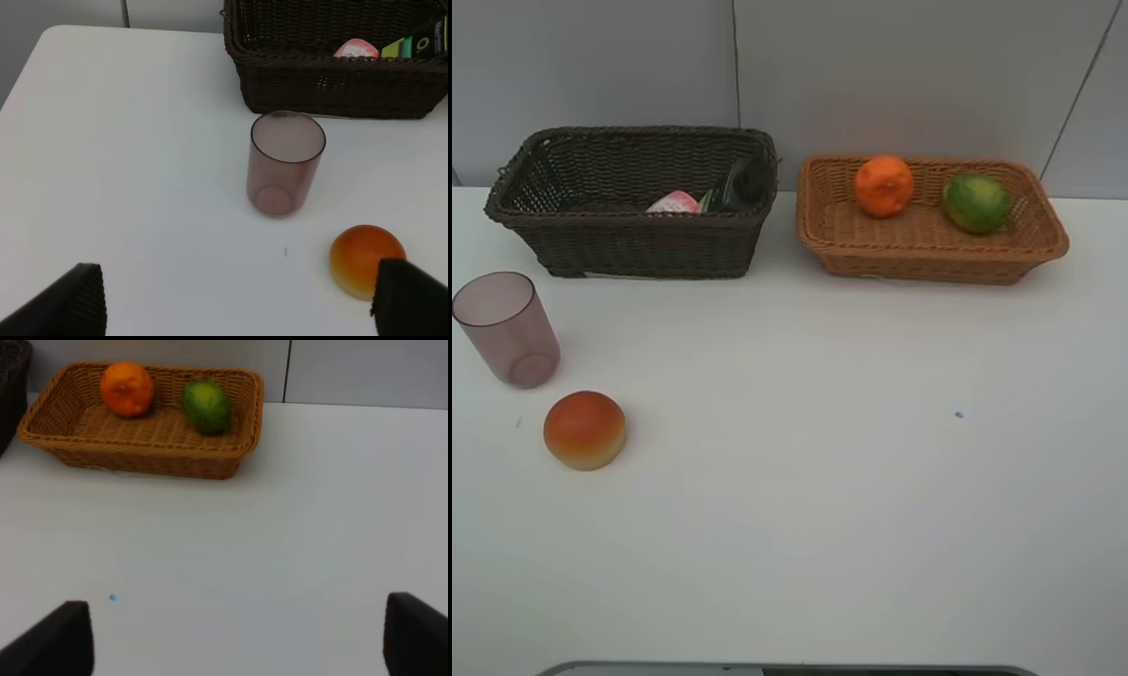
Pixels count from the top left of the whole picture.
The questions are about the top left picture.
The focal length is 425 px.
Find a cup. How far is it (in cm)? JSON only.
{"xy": [284, 165], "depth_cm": 38.0}
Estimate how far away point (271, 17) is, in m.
0.62
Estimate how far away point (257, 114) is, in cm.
56.4
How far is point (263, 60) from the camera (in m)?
0.47
